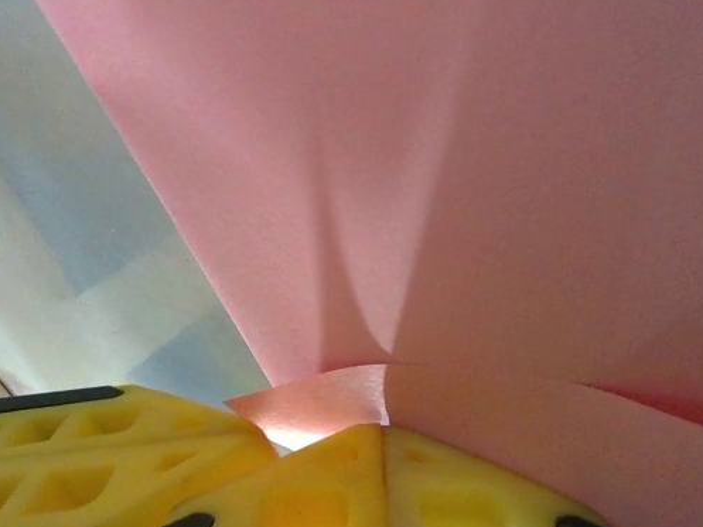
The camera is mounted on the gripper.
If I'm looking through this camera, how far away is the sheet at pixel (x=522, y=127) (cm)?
4.6 centimetres
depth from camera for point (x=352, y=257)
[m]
0.071 metres
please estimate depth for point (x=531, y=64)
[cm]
4.2 centimetres
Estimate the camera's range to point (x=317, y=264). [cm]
7.7 centimetres
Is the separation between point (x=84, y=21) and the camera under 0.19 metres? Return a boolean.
True
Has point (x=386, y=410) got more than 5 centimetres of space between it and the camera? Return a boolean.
True
